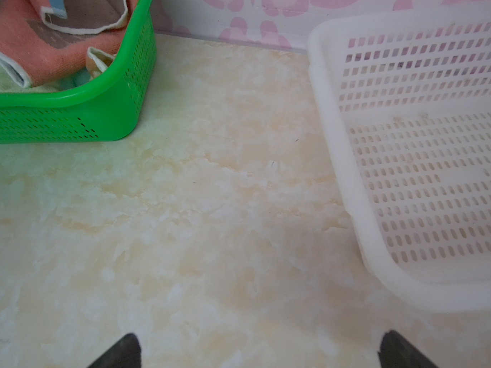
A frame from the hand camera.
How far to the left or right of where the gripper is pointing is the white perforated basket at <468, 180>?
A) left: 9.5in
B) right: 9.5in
B
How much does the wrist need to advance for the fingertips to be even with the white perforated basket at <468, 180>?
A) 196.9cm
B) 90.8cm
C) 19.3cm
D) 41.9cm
C
